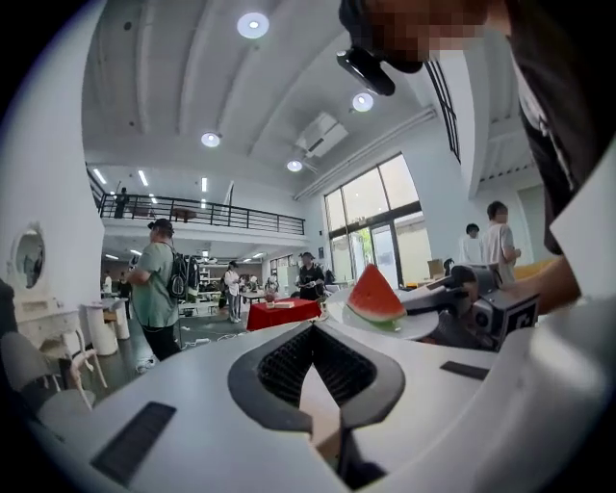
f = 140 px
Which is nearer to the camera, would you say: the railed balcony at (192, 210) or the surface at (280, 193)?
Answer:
railed balcony at (192, 210)
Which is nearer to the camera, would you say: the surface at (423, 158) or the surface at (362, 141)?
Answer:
surface at (423, 158)
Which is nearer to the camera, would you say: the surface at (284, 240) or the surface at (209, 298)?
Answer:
surface at (209, 298)
